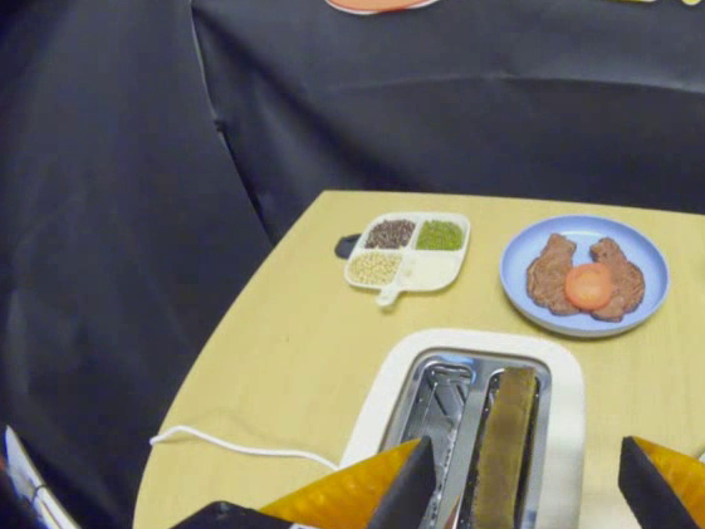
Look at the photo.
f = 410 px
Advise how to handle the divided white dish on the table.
Keep it level to avoid spills.
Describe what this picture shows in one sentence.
A robot gripper with orange fingers is over a white toaster holding a slice of bread, on a light wooden table with a divided dish of beans and grains and a blue plate of meat-like pieces topped with a red slice.
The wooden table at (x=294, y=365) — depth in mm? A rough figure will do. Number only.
457
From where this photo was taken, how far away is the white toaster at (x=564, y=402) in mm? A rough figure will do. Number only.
177
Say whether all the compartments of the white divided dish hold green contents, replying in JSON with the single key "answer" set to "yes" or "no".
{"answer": "no"}
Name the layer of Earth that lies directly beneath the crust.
The mantle
